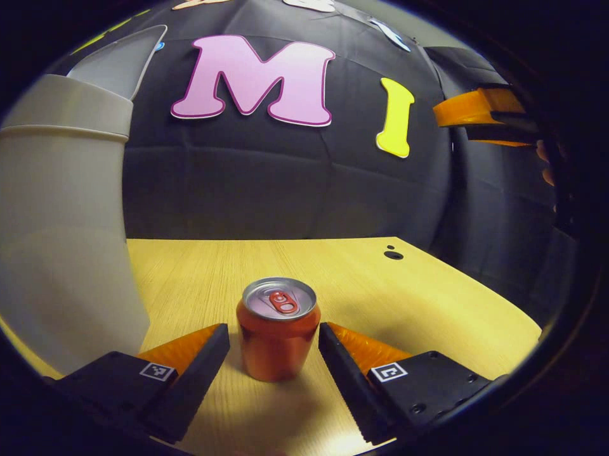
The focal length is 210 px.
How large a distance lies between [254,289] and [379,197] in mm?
532

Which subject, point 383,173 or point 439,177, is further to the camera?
point 439,177

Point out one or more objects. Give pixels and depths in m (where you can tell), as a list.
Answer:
- pop can [279,329]: 0.119 m
- bench [377,291]: 0.350 m
- garbage bin [53,253]

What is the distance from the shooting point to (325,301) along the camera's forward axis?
1.020 feet

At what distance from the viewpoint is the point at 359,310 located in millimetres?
293

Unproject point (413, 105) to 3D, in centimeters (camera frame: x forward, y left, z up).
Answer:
(46.1, -36.9, 44.0)

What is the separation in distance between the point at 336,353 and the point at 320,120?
1.574 feet

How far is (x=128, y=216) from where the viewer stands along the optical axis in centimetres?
36.0

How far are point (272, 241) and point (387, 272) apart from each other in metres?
0.31

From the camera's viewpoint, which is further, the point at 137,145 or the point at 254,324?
the point at 137,145

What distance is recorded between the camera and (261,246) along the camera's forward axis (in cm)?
49.2

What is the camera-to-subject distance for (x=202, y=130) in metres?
0.34

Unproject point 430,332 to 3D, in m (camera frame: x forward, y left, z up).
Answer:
(0.237, -0.211, -0.183)

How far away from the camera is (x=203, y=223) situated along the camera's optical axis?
17.55 inches

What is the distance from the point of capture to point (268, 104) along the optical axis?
0.35 m

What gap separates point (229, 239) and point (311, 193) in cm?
24.6

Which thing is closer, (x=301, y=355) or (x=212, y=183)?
(x=301, y=355)

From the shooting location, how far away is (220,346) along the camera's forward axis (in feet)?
0.36
